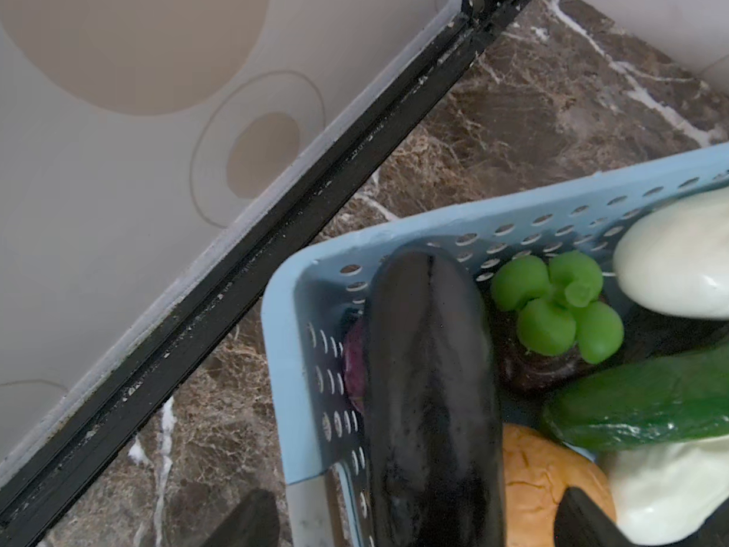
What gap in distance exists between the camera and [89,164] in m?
0.185

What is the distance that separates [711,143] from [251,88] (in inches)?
10.57

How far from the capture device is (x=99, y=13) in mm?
154

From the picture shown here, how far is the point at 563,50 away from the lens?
0.245 meters

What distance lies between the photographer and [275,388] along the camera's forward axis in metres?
0.123

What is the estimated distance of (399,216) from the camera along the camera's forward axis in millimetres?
224

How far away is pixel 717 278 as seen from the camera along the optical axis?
12.5 cm

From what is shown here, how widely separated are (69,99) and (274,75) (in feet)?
0.323

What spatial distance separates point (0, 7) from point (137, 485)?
0.593ft

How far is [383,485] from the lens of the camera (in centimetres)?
10.3

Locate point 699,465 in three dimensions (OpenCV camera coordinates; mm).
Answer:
(124, 66, 128)

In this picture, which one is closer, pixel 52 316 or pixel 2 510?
pixel 52 316

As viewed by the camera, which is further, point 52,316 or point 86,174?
point 52,316

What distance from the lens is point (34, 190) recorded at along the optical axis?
17.6cm

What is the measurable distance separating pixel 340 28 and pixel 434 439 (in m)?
0.231

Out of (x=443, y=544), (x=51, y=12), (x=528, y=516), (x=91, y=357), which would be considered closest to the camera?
(x=443, y=544)

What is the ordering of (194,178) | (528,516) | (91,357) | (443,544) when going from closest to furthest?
(443,544) < (528,516) < (194,178) < (91,357)

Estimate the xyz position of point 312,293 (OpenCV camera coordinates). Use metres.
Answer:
(-0.018, 0.007, 0.143)

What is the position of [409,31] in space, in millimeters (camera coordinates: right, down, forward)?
(35, -168, 298)

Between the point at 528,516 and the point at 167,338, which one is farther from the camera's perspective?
the point at 167,338

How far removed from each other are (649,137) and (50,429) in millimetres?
396

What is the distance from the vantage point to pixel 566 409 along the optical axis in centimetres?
13.6

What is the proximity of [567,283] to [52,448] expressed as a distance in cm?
30.0
